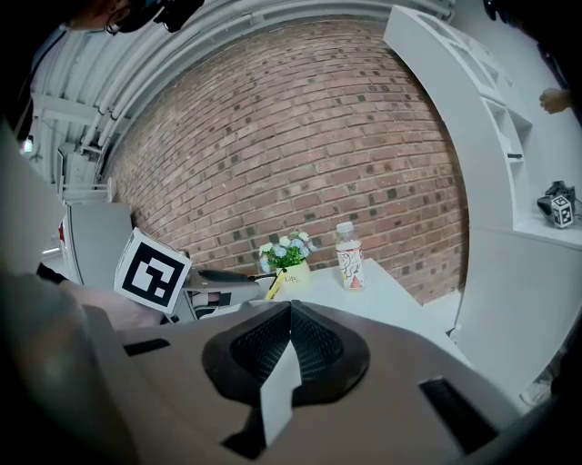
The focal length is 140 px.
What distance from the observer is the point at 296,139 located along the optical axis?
1.679 feet

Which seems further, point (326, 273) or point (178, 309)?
point (326, 273)

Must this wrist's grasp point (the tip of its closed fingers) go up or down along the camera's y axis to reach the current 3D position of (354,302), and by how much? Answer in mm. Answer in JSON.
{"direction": "down", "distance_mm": 105}

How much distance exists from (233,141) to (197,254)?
63.0 centimetres

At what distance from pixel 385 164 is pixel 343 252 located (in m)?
0.45

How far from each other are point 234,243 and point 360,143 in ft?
2.36

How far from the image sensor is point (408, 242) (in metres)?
0.50

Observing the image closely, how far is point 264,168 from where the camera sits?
55.4cm

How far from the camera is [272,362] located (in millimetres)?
74

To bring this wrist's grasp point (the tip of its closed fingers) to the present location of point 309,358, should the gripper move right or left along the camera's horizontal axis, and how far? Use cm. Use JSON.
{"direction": "right", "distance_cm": 1.8}

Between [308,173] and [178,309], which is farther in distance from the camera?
[308,173]

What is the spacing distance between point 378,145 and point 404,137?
0.481ft

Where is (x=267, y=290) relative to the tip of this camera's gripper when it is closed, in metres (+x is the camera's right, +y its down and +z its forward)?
(-0.058, 0.096, 0.249)

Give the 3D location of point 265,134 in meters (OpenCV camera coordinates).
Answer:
(-0.115, -0.449, 0.528)

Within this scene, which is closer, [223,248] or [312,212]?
[312,212]

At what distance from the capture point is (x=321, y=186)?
52.8cm

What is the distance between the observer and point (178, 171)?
63.3 centimetres

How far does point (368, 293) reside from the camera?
0.984 ft

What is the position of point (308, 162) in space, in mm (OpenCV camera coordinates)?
(69, -300, 521)

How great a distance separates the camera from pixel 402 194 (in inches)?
18.68

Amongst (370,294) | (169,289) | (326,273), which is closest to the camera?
(169,289)

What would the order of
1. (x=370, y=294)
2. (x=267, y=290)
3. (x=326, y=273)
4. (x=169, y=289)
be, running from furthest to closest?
(x=326, y=273) > (x=267, y=290) > (x=370, y=294) > (x=169, y=289)

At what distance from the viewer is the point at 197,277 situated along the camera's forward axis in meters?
0.16

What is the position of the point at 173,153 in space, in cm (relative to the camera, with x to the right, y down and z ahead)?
(-74.1, -51.6, 62.3)

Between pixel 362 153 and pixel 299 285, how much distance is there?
568mm

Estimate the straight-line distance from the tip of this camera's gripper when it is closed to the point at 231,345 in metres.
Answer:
0.06

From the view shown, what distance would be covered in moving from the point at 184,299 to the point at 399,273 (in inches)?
29.07
